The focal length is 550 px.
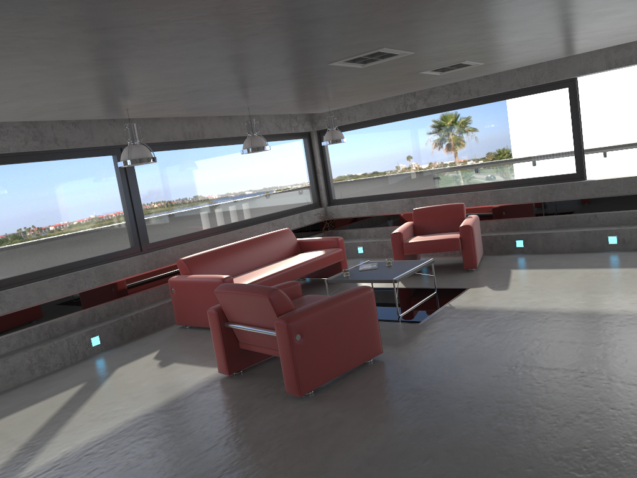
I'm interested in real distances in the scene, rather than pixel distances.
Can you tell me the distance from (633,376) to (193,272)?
16.5ft

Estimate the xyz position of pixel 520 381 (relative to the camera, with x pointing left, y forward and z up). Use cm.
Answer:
(-148, 406, -105)

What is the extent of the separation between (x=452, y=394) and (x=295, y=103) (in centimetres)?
457

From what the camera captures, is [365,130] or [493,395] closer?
[493,395]

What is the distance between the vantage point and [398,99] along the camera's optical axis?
9517 millimetres

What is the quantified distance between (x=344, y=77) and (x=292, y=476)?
398 centimetres

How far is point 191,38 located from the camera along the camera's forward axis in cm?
330

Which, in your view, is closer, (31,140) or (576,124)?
(31,140)

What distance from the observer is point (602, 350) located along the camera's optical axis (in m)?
4.37

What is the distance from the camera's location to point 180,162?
8.27 metres

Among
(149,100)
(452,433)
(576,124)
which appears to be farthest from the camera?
(576,124)

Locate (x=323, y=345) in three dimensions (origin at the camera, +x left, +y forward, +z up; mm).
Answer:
(-38, 4438, -858)

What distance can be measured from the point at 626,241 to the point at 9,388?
7.79 m

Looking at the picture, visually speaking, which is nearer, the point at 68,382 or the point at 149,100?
the point at 149,100

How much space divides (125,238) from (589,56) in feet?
22.6

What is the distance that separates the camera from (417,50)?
487 cm

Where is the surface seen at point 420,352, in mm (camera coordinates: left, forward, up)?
(-912, 4948, -1018)

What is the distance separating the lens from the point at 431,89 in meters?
9.14

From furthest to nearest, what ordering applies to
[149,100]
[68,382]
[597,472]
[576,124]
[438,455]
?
[576,124] → [68,382] → [149,100] → [438,455] → [597,472]

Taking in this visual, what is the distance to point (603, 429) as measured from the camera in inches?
128

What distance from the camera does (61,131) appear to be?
666cm

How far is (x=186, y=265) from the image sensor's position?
7092 millimetres

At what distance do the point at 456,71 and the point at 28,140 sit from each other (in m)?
5.09
